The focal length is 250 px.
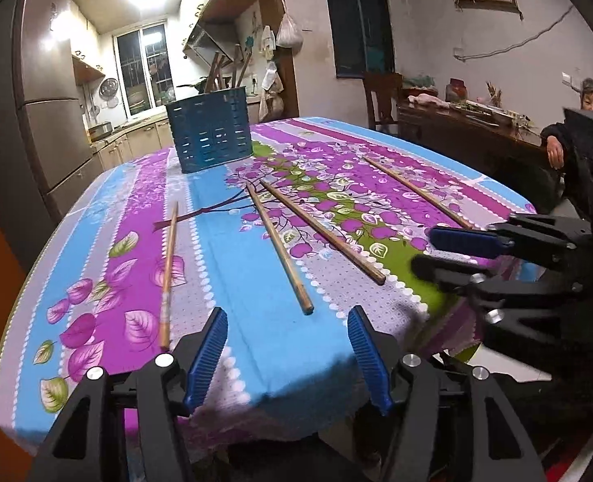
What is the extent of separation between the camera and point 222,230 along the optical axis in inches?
10.28

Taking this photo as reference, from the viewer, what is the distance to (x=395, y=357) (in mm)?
77

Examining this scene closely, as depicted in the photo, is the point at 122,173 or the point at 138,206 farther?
the point at 122,173

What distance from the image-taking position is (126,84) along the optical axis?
93.14 inches

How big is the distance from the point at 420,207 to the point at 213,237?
0.236 m

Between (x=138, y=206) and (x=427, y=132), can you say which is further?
(x=427, y=132)

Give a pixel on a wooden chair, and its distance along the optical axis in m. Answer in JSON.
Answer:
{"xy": [380, 97], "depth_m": 1.783}

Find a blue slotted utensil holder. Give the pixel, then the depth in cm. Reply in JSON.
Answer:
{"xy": [211, 130], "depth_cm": 40.7}

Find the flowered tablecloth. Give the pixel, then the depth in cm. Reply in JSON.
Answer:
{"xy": [225, 228], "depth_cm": 26.4}

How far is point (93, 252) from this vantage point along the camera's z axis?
0.251m

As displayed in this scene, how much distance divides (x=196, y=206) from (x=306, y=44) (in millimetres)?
1653

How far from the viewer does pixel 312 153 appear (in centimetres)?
45.0

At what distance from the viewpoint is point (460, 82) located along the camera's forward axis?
1.426 meters

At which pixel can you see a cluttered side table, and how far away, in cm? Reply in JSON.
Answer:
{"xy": [470, 122], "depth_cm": 77.2}

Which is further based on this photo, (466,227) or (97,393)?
(466,227)

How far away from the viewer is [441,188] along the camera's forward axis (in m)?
0.311

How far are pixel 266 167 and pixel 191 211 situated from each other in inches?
6.26

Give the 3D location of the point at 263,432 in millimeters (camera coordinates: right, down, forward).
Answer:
(-18, 116, 120)

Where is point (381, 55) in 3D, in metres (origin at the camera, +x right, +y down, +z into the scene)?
(0.808, -1.719, 1.771)

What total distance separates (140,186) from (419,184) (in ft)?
1.615

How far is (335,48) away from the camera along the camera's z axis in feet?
4.840
